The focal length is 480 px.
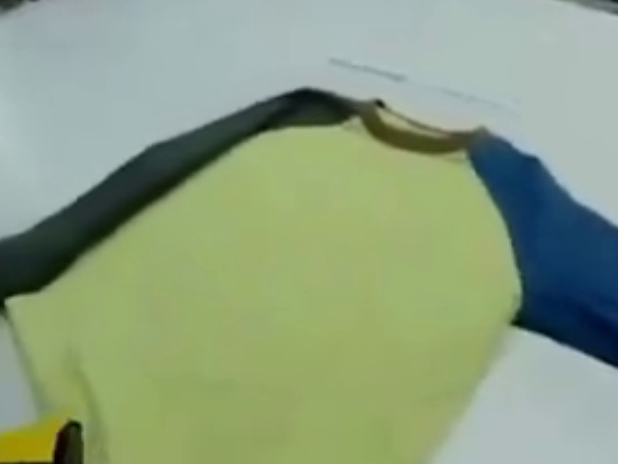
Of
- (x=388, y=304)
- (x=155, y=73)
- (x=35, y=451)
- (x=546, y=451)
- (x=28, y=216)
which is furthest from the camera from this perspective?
(x=155, y=73)

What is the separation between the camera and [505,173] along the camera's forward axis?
380mm

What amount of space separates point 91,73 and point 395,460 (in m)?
0.73

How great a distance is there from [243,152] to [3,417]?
0.31 metres

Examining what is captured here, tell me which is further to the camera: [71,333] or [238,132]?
[238,132]

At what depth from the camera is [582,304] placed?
26.8 centimetres

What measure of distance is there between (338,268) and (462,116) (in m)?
0.25

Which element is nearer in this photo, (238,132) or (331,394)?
(331,394)

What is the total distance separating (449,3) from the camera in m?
0.82

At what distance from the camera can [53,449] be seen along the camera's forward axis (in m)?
0.09

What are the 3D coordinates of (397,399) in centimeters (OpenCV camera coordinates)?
(4.6, 9.0, 24.3)

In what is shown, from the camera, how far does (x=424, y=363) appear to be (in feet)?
0.85

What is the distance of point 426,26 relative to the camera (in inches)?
28.22

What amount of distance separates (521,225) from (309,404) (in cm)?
20.7

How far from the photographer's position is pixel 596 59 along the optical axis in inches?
23.27

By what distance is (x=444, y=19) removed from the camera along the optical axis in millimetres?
740

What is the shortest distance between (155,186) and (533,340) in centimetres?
32.4

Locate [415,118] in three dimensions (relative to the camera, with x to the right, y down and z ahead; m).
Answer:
(0.109, -0.118, 0.478)

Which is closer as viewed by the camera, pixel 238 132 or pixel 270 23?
pixel 238 132

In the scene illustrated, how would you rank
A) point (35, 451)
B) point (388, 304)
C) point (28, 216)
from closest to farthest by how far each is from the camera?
point (35, 451)
point (388, 304)
point (28, 216)

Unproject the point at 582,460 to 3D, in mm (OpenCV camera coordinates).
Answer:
(139, 122, 200)

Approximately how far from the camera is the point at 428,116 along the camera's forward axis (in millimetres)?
479

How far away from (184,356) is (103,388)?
56 millimetres
